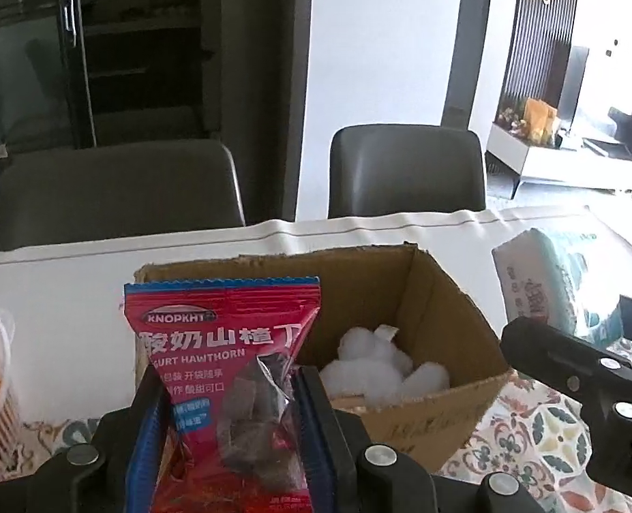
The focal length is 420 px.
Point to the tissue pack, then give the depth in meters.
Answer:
(549, 286), 0.132 meters

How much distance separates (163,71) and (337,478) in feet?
6.33

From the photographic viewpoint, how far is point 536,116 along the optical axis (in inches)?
93.93

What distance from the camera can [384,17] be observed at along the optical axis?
1279 millimetres

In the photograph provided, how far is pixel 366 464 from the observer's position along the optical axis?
75 millimetres

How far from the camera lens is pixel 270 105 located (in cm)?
157.0

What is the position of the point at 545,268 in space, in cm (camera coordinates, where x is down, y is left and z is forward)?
(0.3, -8.2, 13.3)

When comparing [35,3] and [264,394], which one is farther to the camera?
[35,3]

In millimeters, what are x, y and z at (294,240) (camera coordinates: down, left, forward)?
(-22, 31, 600)

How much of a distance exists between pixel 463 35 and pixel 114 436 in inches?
134.84

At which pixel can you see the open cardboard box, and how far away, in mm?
(433, 300), 343 mm

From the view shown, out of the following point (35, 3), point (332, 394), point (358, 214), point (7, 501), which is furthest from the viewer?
point (35, 3)

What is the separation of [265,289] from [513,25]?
9.812ft

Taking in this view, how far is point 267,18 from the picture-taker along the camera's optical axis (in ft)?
4.45

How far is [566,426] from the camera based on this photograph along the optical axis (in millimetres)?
394

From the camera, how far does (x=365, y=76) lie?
1.40 metres

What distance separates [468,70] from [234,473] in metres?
3.32

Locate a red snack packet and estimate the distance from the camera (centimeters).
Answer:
(226, 388), 9.8 centimeters

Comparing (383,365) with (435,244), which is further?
(435,244)

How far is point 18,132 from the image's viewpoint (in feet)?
3.80
